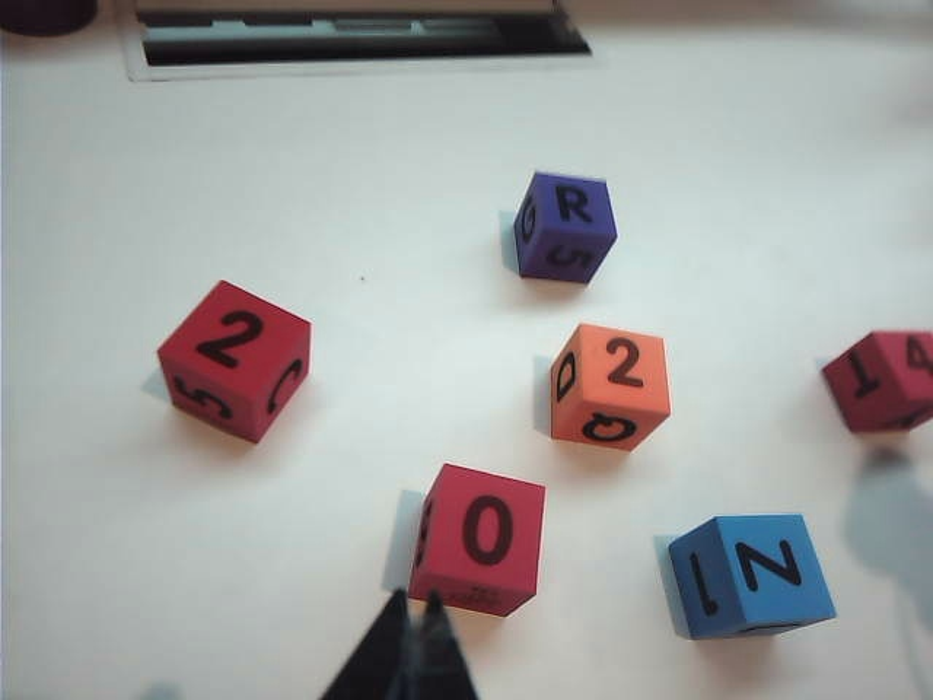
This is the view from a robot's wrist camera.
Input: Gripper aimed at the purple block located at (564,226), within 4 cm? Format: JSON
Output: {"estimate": false}
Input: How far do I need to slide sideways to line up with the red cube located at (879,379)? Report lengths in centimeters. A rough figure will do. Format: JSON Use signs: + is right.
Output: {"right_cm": 26}
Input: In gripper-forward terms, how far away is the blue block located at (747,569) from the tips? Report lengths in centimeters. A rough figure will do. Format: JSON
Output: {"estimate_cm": 16}
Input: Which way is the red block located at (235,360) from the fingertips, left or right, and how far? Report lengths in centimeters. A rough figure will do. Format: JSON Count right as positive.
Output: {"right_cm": -11}
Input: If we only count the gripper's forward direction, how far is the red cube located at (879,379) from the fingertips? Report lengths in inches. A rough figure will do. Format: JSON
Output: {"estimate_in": 12}
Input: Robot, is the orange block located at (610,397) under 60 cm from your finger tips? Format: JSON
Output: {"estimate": true}
